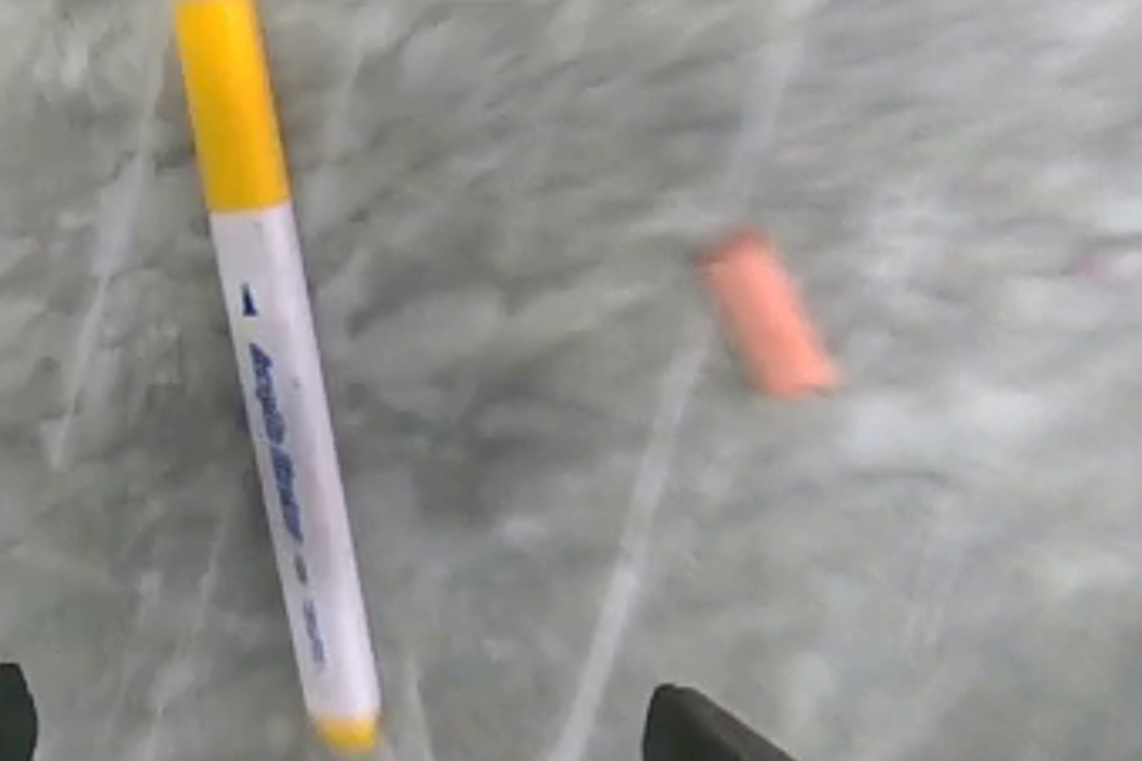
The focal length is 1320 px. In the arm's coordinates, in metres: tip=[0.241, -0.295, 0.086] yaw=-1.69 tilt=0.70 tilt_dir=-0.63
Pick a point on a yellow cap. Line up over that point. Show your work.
Yellow cap: at (213, 25)
Where the gripper would land: (183, 541)
Error right in the image ≈ 0.004 m
Error up in the image ≈ 0.079 m
Image right, in the arm's axes = (cos(yaw), sin(yaw)) = (cos(-1.69), sin(-1.69)) = (-0.119, -0.993)
Image up, in the arm's axes = (-sin(yaw), cos(yaw)) = (0.993, -0.119)
Move = error right × image right + error up × image up = 0.004 × (-0.119, -0.993) + 0.079 × (0.993, -0.119) = (0.078, -0.013) m
Target = tip + move = (0.241, -0.295) + (0.078, -0.013) = (0.319, -0.308) m
Distance to move = √(0.078² + (-0.013)²) = 0.079 m
Lined up before the move (within 0.02 m)? 0.079 ≥ 0.02, so no
